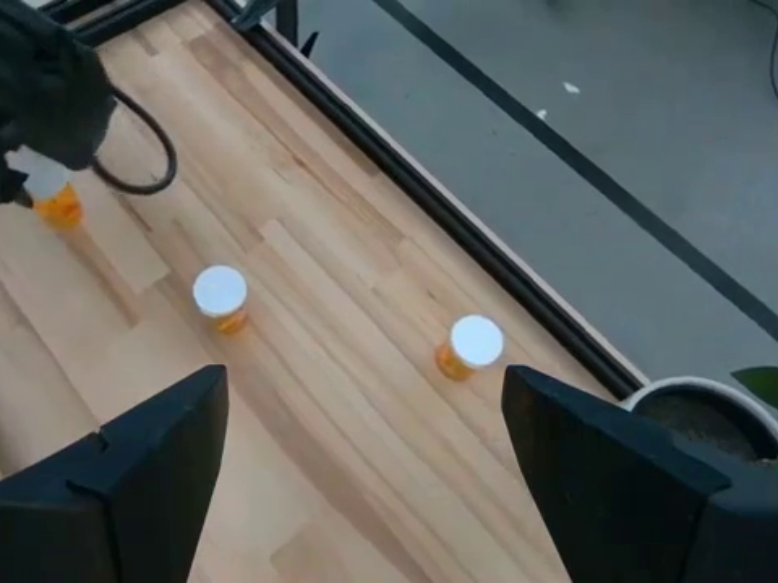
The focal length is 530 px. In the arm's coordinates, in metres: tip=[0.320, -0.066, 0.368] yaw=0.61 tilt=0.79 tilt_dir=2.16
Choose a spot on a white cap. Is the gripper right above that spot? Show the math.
White cap: at (219, 289)
Spot straight below the gripper: (324, 498)
Error right in the image ≈ -0.093 m
Error up in the image ≈ 0.165 m
Image right, in the arm's axes = (cos(yaw), sin(yaw)) = (cos(0.61), sin(0.61)) = (0.820, 0.573)
Image up, in the arm's axes = (-sin(yaw), cos(yaw)) = (-0.573, 0.820)
Move = error right · image right + error up · image up = -0.093 · (0.820, 0.573) + 0.165 · (-0.573, 0.820) = (-0.171, 0.082) m
Target = tip + move = (0.320, -0.066) + (-0.171, 0.082) = (0.149, 0.016) m
Distance to move = √((-0.171)² + 0.082²) = 0.190 m
Lined up (within 0.02 m)? 0.190 ≥ 0.02, so no
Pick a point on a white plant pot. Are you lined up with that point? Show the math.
White plant pot: at (670, 386)
Spot straight below the gripper: (324, 498)
Error right in the image ≈ 0.243 m
Error up in the image ≈ 0.068 m
Image right, in the arm's axes = (cos(yaw), sin(yaw)) = (cos(0.61), sin(0.61)) = (0.820, 0.573)
Image up, in the arm's axes = (-sin(yaw), cos(yaw)) = (-0.573, 0.820)
Move = error right · image right + error up · image up = 0.243 · (0.820, 0.573) + 0.068 · (-0.573, 0.820) = (0.160, 0.195) m
Target = tip + move = (0.320, -0.066) + (0.160, 0.195) = (0.480, 0.129) m
Distance to move = √(0.160² + 0.195²) = 0.252 m
Lined up (within 0.02 m)? 0.252 ≥ 0.02, so no
